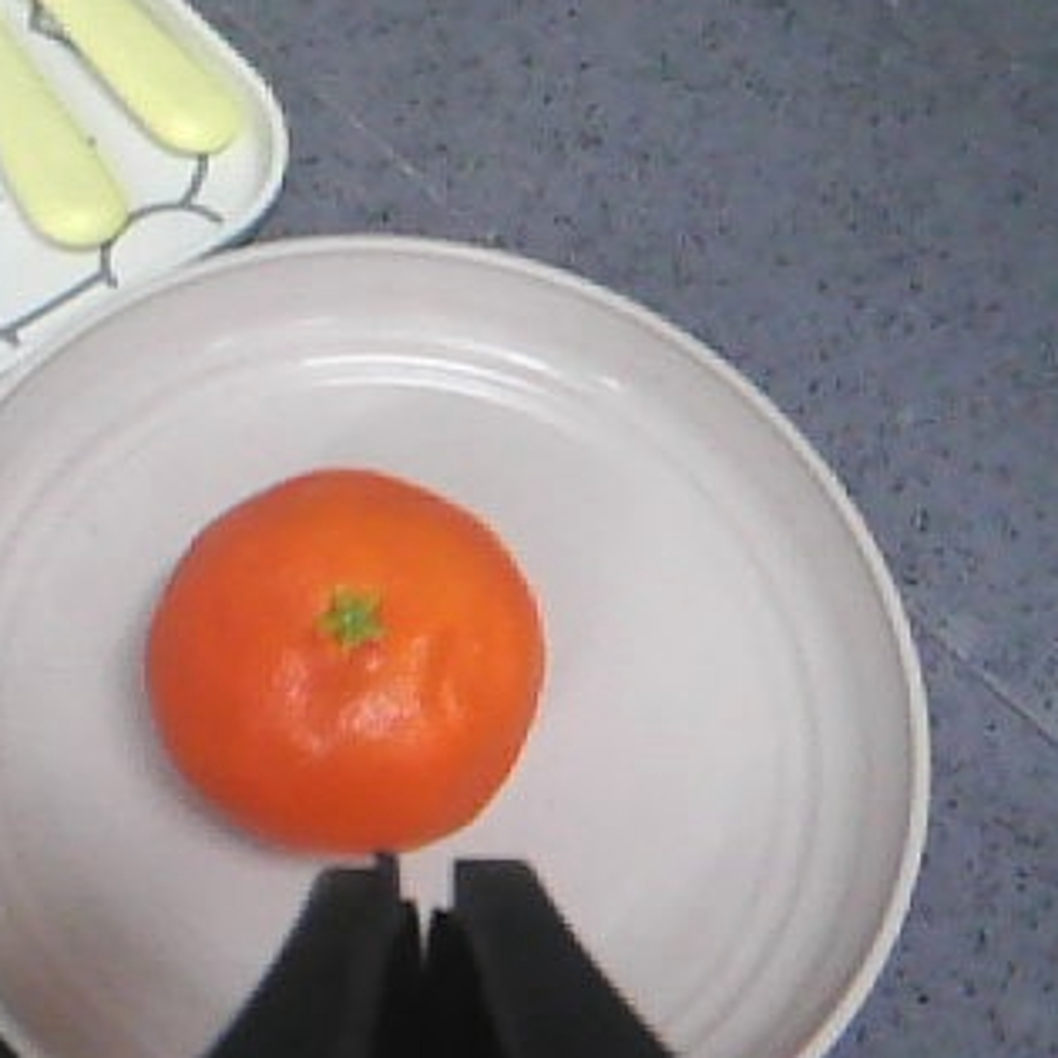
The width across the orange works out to 68 mm.
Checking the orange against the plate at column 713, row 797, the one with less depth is the orange.
